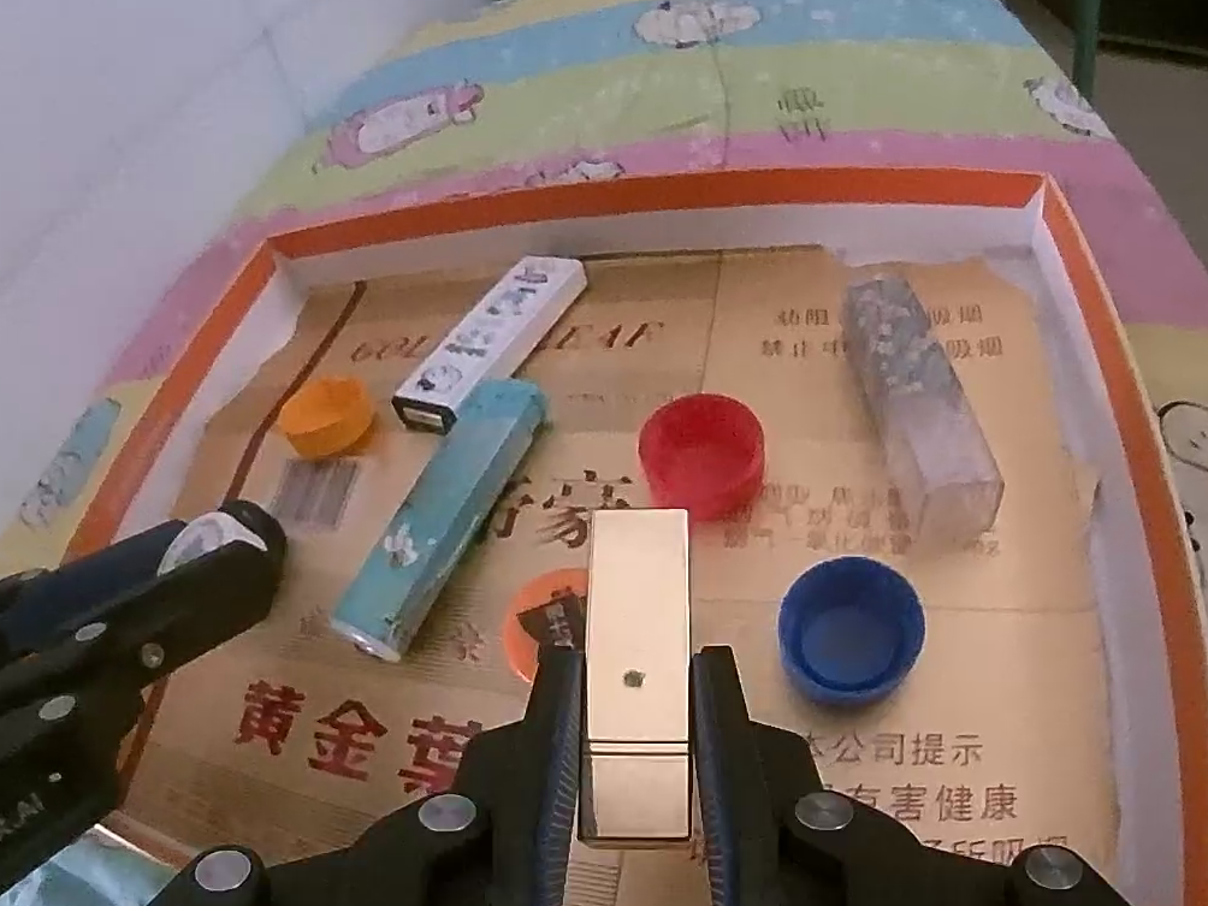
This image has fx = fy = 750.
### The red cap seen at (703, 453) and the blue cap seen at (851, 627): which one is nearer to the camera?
The blue cap

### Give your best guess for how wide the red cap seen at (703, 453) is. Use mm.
Approx. 30 mm

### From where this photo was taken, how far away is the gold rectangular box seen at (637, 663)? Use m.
Approx. 0.119 m

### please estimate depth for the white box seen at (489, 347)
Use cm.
Approx. 21.7 cm

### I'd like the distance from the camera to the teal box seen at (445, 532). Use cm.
Approx. 17.6 cm

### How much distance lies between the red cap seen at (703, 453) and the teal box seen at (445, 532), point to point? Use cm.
Approx. 6.5 cm

